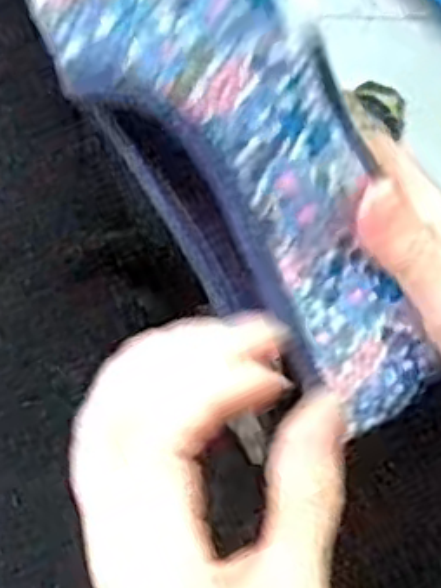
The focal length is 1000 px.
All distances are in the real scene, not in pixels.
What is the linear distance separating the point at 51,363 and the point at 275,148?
58.8cm

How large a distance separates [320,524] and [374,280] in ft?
0.321

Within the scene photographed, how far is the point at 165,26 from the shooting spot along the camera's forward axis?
289mm

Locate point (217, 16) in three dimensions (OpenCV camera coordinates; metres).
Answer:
(-0.001, -0.082, 0.291)

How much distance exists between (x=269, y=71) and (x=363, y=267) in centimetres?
8.4

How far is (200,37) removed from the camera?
293mm

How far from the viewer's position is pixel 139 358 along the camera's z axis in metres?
0.307

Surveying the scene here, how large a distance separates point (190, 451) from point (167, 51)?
0.117 metres

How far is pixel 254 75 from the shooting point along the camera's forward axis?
0.302 meters

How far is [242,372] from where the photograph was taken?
298 millimetres

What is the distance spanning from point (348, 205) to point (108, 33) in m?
0.099

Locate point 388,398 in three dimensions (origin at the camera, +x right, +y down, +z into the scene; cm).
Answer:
(6.1, 3.8, 36.7)

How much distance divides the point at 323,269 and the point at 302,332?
2.3 cm

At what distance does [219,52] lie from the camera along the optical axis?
0.974 ft

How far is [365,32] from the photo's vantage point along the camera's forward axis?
35.74 inches

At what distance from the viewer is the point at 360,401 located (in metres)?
0.358

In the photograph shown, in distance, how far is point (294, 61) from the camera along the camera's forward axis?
0.304 m

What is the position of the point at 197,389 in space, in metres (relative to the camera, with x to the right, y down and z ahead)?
(-0.007, 0.028, 0.293)
